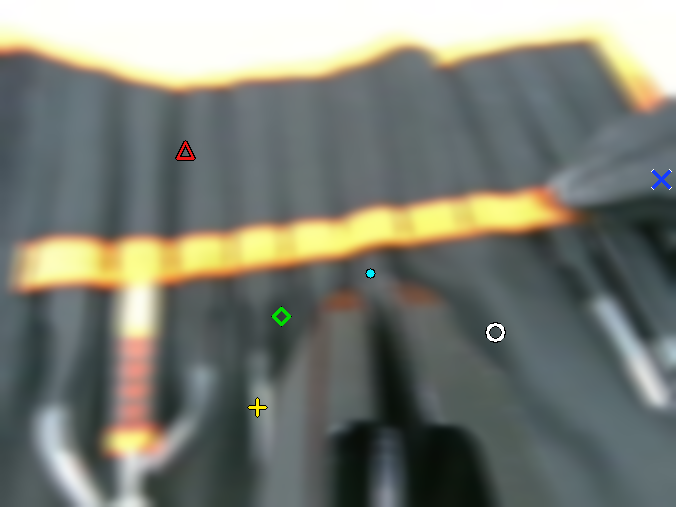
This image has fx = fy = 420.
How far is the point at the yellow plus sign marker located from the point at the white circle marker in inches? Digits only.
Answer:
2.3
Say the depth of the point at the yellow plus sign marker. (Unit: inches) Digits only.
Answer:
3.6
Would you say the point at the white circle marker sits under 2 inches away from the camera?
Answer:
No
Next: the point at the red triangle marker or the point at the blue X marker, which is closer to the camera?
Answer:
point at the blue X marker
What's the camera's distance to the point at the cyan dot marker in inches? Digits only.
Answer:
4.0
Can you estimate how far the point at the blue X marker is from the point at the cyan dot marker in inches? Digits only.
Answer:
2.8
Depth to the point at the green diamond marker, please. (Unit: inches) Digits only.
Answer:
3.9
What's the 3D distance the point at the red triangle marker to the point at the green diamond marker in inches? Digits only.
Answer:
2.2
